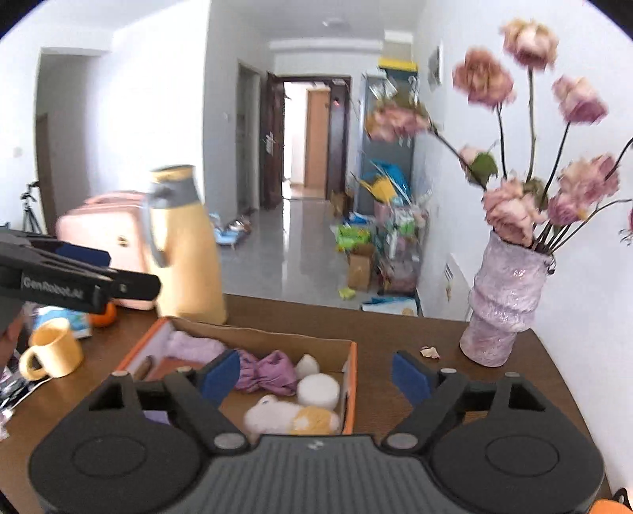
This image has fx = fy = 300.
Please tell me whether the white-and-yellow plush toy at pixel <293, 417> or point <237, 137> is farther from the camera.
Point <237, 137>
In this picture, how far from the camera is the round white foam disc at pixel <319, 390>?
Roughly 39.8 centimetres
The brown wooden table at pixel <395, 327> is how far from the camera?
Roughly 59.1 centimetres
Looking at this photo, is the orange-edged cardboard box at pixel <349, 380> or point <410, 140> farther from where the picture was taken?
Point <410, 140>
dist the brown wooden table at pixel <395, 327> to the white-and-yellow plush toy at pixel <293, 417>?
Roughly 33.0 centimetres
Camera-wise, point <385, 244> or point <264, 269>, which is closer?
Point <385, 244>
